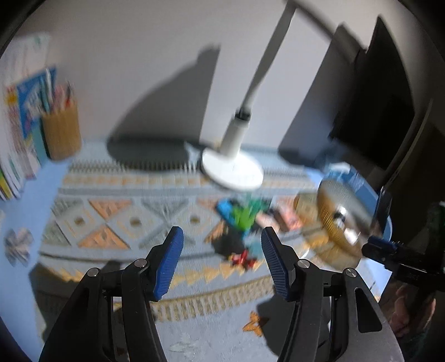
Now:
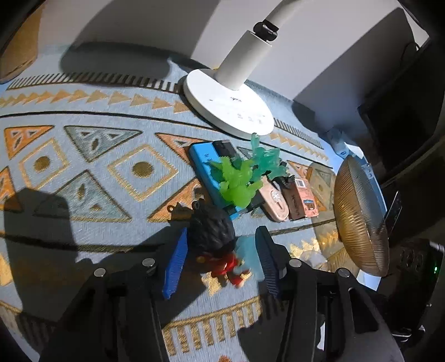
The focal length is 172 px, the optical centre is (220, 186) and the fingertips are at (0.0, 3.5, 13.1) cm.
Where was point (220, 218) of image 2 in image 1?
[237, 238]
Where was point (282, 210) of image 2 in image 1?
[274, 227]
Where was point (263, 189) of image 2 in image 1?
[260, 217]
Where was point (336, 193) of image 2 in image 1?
[319, 208]
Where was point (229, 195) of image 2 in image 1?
[239, 224]
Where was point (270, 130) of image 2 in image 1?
[261, 182]
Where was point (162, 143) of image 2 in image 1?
[200, 204]
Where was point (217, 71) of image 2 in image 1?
[220, 146]
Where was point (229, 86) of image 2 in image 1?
[230, 155]
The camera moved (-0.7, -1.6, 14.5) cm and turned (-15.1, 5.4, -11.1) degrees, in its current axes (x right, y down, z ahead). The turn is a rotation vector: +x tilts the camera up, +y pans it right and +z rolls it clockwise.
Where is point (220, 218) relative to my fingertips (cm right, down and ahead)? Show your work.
In image 1: (237, 238)
Lens distortion: too large to triangulate
Estimated depth ≈ 11.4 cm
Right of the camera = (x − centre x) × depth ÷ focal length = (220 − 220) × 11.4 ÷ 172 = 0.0 cm
Down from the camera = (y − centre y) × depth ÷ focal length = (218 − 186) × 11.4 ÷ 172 = 2.1 cm
From the fingertips = (right, down, depth) − fingertips = (0.0, 2.1, 11.4) − (0.0, 3.5, 13.1) = (0.0, -1.4, -1.7) cm
Between the fingers? maybe
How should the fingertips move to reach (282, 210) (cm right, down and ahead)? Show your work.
In image 1: (274, 227)
Lens distortion: small
Corrected for the turn = (274, 227) rotated by (15.1, -5.4, 11.1) degrees = (251, 188)
Parallax in x = 251 − 282 = -31 px
Pixels from centre = 251 − 220 = 31 px
Depth = (focal length × move right − pixels from centre × move ahead) ÷ parallax = (172 × (-0.7) − 31 × 14.5) ÷ (-31) = (-120.4 − 449.5) ÷ (-31) = -569.9 ÷ (-31) = 18.4 cm
Right of the camera ≈ 7.0 cm
Down from the camera ≈ 2.7 cm
From the fingertips = (right, down, depth) − fingertips = (7.0, 2.7, 18.4) − (0.0, 3.5, 13.1) = (7.0, -0.8, 5.3) cm
Between the fingers? no
